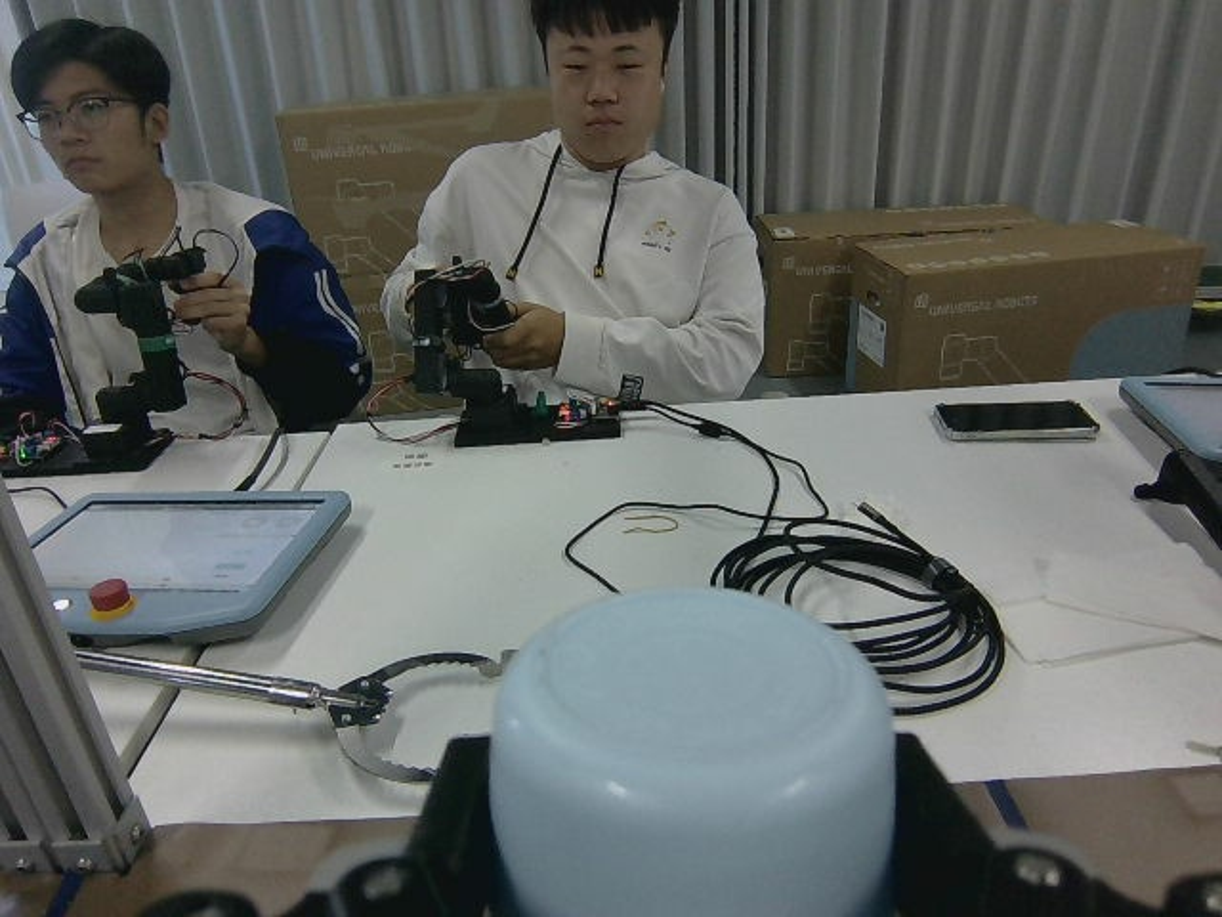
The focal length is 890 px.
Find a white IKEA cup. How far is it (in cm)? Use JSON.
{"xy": [694, 740], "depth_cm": 11.2}
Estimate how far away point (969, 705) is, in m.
0.63
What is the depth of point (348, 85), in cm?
295.6
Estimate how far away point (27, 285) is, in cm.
134.1
